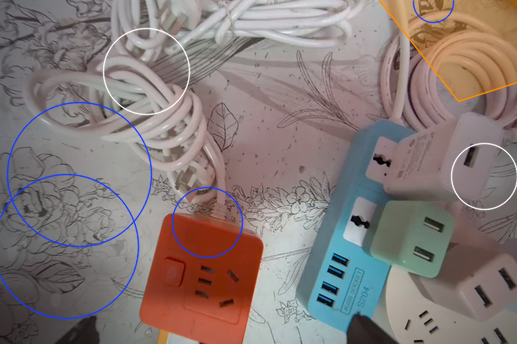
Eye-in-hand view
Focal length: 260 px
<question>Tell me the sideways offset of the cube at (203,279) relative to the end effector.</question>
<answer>left: 1.2 cm</answer>
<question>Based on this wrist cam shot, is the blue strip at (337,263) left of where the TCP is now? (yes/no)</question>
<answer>no</answer>
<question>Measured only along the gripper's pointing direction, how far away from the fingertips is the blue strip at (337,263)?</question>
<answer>9.5 cm</answer>
